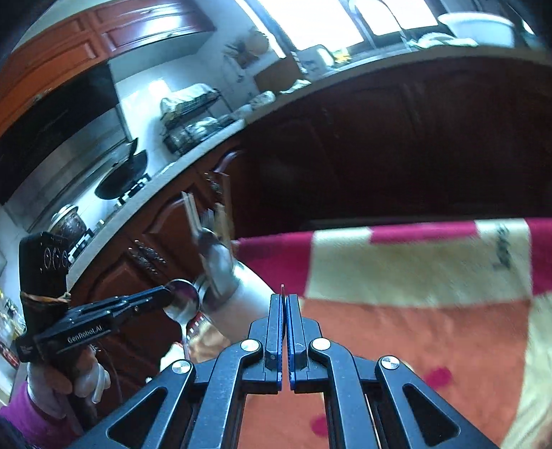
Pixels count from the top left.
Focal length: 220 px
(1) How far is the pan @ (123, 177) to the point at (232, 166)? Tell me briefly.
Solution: Roughly 523 millimetres in a straight line.
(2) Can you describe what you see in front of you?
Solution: I'm looking across a surface covered with a colourful cloth, where a light-coloured container holds several utensils. To the left, another gripper on an arm is beside a metal spoon, and a gloved hand is near the arm. Behind them are dark wooden cabinets and a cluttered counter with a stove, tilted in my view.
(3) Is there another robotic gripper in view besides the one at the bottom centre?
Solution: Yes, at the left.
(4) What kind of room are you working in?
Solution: I'm in a kitchen with wooden cabinets and a stove.
